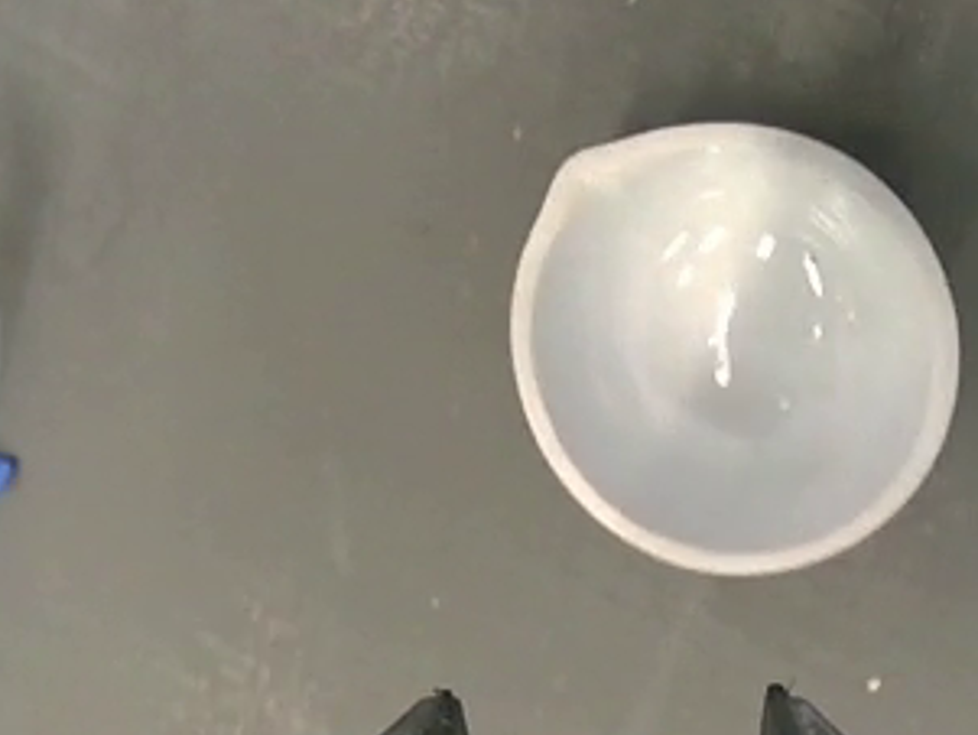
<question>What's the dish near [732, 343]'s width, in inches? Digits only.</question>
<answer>2.6</answer>
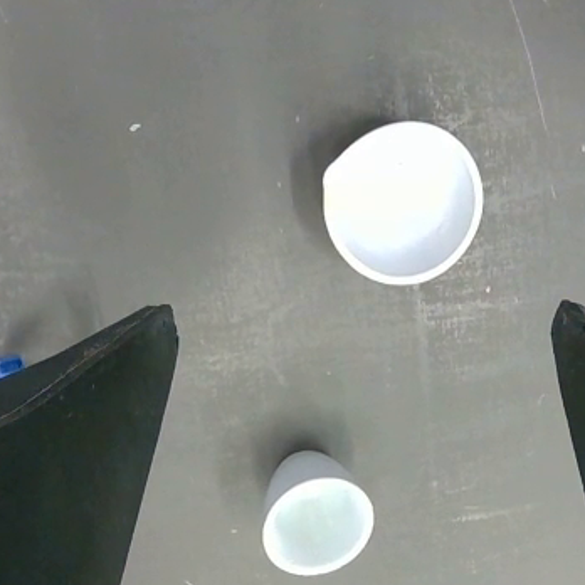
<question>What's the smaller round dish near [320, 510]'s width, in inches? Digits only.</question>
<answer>1.8</answer>
